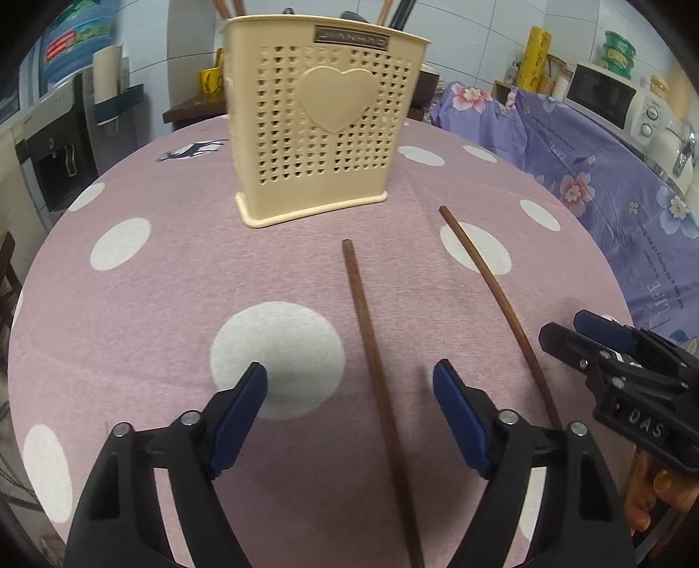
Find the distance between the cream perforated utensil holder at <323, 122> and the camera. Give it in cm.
15.2 cm
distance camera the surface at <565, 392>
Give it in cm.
13.1 cm
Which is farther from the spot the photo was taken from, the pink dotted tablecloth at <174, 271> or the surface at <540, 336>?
the pink dotted tablecloth at <174, 271>
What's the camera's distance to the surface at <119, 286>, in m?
0.142 m
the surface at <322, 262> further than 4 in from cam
yes
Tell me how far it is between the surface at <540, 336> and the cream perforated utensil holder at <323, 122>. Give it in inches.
7.6 in
